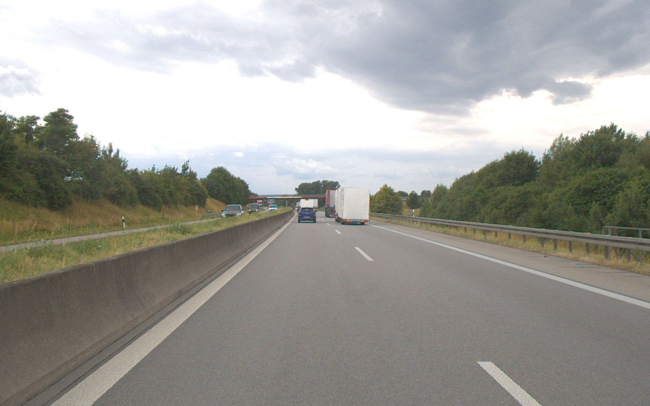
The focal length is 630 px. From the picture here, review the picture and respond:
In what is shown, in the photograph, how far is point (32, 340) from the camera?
17.5ft

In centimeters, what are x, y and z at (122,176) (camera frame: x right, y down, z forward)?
(-2353, -290, 7365)

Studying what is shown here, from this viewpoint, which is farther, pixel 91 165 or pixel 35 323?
pixel 91 165

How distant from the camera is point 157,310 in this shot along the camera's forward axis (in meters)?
8.95

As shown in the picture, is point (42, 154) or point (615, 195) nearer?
point (615, 195)

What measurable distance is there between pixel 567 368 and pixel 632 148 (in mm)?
73747

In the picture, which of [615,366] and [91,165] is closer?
[615,366]

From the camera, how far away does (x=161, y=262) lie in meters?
10.2

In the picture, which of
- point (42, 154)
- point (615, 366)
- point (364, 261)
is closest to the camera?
point (615, 366)

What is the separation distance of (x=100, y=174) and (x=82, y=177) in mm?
6789

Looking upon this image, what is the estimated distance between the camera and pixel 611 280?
1340 cm

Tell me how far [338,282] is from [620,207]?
40.5 meters

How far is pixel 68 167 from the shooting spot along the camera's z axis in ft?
181

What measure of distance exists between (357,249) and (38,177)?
1517 inches

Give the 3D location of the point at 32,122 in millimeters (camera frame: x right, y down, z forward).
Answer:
(-28383, -7456, 61539)

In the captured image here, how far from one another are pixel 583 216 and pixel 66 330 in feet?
197

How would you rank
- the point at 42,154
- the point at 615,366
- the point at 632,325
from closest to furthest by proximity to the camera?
the point at 615,366 < the point at 632,325 < the point at 42,154

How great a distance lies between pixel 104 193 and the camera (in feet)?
236

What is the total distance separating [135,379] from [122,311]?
90.2 inches

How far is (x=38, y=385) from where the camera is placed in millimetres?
5020

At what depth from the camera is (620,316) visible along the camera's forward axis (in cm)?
895

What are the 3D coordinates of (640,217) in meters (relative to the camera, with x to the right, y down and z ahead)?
(23.42, 0.99, 46.90)

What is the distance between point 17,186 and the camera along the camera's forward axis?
48.1 metres
